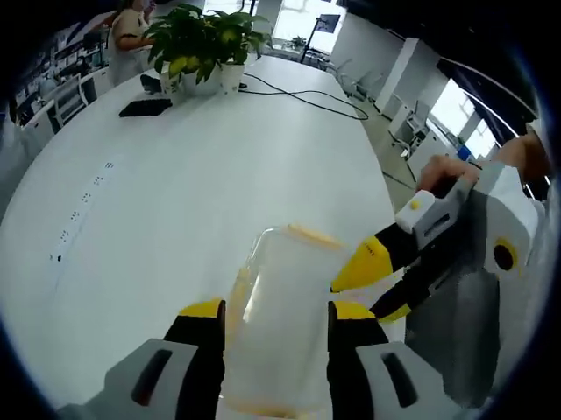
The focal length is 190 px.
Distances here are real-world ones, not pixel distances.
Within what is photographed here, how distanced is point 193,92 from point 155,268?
508 mm

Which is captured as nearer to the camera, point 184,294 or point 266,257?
point 184,294

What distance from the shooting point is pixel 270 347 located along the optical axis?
172mm

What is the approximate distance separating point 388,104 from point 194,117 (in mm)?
4658

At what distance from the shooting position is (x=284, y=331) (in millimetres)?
187

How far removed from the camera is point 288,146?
14.78 inches

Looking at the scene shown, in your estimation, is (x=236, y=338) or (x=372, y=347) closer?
(x=372, y=347)

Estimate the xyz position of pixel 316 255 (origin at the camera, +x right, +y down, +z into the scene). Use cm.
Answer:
(5.4, 5.4, 25.1)

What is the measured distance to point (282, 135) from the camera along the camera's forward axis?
396 millimetres

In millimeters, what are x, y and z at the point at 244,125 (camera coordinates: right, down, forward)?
(-75, -211, 386)

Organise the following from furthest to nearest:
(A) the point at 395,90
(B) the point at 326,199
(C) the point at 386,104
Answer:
(C) the point at 386,104 → (A) the point at 395,90 → (B) the point at 326,199

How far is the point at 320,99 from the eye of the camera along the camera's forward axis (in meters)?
0.629

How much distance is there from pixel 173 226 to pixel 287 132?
1.066ft

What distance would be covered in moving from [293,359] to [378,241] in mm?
169

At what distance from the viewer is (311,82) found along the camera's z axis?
77.7 cm

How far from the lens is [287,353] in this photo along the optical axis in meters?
0.171

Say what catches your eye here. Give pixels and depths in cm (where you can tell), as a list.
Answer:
- black cable [302, 94]
- potted plant [203, 39]
- long white worktop [202, 175]: 28.1 cm

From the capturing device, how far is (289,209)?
0.284 m
